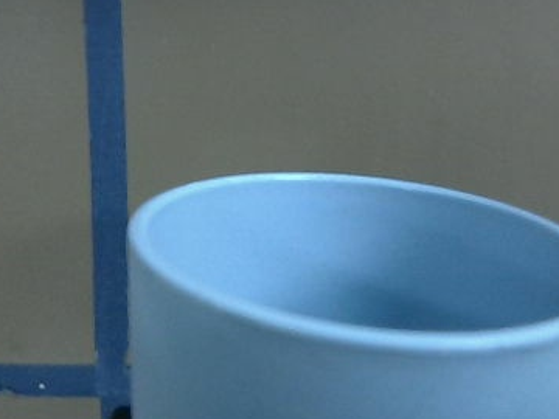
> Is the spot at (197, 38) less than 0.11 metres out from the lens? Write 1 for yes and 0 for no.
0
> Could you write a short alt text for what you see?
Close view of a pale blue cup with an open rim in front of a grey-brown surface marked with blue strips.
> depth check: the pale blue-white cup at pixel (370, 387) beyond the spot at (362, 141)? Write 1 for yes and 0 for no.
0
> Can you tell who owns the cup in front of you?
No, I can't tell from the photo who owns it.
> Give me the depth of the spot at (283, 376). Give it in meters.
0.118
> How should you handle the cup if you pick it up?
I should grip it gently and keep it upright, in case it is breakable or has something in it.
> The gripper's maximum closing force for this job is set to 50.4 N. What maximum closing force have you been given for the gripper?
The maximum closing force is set to 50.4 N.
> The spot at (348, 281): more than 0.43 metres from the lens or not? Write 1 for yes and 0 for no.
0
